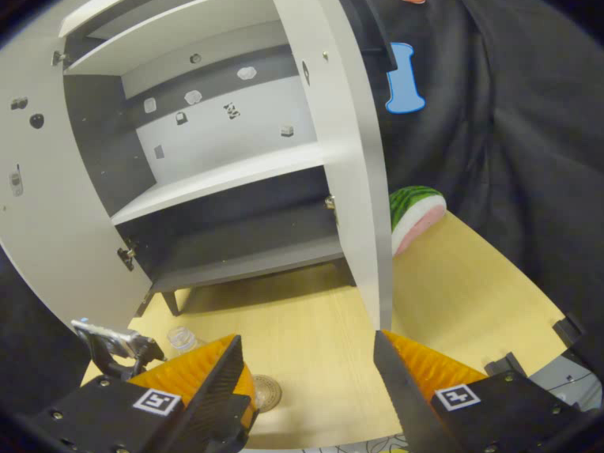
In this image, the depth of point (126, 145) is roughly 21.5in.
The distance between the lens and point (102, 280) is 15.7in.
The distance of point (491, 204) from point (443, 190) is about 9.9in.
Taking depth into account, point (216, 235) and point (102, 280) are 14.6in apart.
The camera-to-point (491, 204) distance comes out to 32.3in.
